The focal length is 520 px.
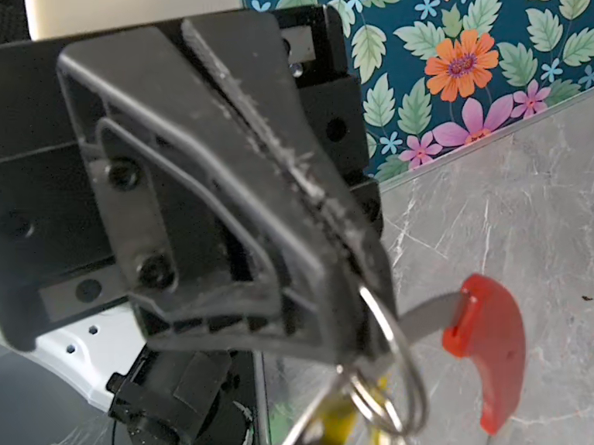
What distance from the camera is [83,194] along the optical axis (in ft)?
0.405

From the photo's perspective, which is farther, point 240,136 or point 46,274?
point 46,274

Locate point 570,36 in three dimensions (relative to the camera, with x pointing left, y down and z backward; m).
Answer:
(-0.381, -0.242, -0.667)

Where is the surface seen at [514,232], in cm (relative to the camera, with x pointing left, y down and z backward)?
(-23.9, 1.0, -54.0)

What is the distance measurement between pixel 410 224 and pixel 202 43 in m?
0.538

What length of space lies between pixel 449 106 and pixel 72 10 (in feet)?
2.141

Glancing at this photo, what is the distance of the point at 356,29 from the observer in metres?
0.634

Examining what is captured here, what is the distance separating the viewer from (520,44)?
2.187 ft

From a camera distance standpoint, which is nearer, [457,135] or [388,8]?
[388,8]

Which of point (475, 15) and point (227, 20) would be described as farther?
point (475, 15)

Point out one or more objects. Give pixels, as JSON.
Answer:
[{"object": "red sleeve", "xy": [491, 346]}]

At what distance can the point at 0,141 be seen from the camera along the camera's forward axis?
0.368 feet

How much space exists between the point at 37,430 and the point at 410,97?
57.8cm

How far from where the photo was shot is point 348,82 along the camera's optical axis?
0.145 metres

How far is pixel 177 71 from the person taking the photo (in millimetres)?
97

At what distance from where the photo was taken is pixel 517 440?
405 millimetres

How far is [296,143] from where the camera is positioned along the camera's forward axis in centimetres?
8.0

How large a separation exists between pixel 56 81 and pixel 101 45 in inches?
0.50
